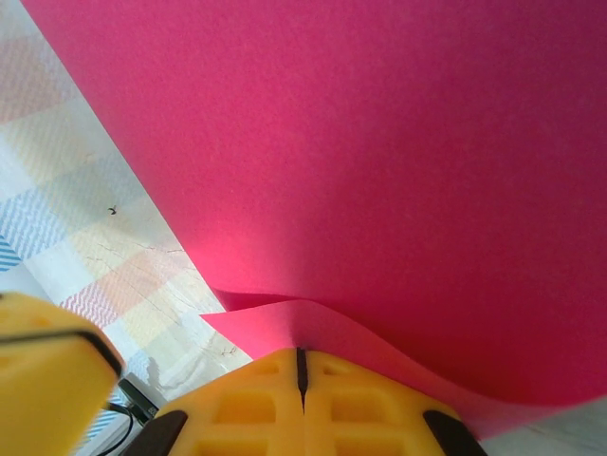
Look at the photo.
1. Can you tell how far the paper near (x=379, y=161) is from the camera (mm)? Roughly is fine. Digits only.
48
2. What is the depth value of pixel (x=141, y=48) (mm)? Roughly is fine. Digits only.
66
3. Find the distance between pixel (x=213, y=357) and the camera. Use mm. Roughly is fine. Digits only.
149
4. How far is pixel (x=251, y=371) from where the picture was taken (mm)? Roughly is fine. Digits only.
77
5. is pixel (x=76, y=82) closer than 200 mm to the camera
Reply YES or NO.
YES
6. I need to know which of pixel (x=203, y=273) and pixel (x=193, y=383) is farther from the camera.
pixel (x=193, y=383)
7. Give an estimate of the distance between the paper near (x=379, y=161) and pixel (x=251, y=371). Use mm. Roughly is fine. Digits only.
52
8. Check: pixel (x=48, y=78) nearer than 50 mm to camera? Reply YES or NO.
NO
